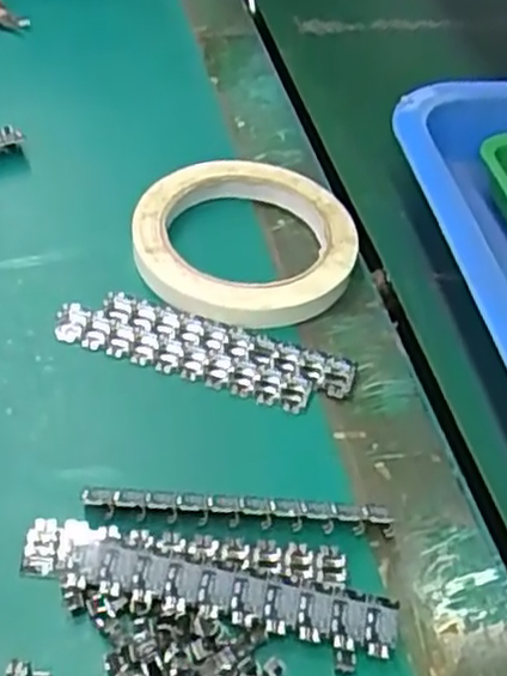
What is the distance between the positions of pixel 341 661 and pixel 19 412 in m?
0.152

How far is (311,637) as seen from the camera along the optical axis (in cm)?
26.7

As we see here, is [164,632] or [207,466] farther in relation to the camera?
[207,466]

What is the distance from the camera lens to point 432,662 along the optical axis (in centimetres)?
27.3

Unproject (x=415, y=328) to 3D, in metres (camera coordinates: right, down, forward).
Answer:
(0.077, -0.004, 0.403)

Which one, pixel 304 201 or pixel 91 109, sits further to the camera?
pixel 91 109

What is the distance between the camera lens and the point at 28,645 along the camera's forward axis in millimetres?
261

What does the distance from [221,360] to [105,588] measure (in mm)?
112

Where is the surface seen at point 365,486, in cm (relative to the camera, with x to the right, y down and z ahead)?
(4.3, 5.7, 32.0)

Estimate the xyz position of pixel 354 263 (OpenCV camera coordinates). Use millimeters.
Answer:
(47, -34, 389)

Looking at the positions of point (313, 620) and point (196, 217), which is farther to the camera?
point (196, 217)

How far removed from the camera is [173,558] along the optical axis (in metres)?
0.277

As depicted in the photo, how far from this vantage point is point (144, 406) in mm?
332

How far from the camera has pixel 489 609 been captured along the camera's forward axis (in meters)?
0.287

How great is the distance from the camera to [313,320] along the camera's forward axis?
373 millimetres

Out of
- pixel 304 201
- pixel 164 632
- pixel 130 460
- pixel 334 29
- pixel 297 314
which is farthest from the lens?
pixel 334 29

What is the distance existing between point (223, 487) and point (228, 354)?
2.50 inches

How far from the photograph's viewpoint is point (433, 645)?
277mm

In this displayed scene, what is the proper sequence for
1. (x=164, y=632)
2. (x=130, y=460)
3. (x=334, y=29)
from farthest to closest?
1. (x=334, y=29)
2. (x=130, y=460)
3. (x=164, y=632)

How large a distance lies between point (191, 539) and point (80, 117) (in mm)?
471

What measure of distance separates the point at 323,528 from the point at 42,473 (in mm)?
104

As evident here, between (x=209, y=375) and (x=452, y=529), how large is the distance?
0.112 metres

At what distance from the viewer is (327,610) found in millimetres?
272
